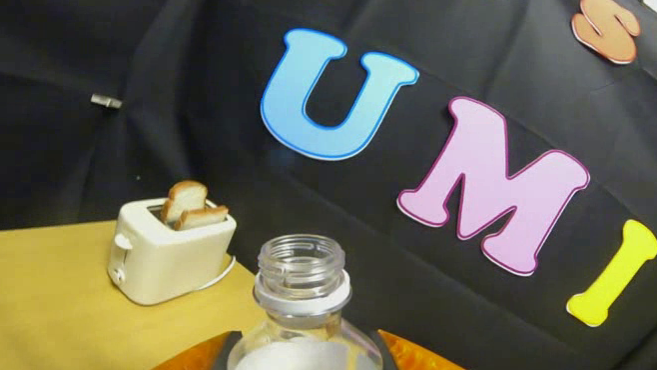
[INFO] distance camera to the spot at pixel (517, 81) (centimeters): 56
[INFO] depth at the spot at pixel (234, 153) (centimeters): 78
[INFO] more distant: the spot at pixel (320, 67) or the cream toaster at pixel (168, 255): spot at pixel (320, 67)
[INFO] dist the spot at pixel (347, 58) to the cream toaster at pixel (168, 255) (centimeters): 58
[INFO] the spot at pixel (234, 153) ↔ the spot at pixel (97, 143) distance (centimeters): 57
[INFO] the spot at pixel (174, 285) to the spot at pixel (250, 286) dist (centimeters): 22
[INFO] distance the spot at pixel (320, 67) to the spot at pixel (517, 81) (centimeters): 43
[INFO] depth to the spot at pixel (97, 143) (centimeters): 91
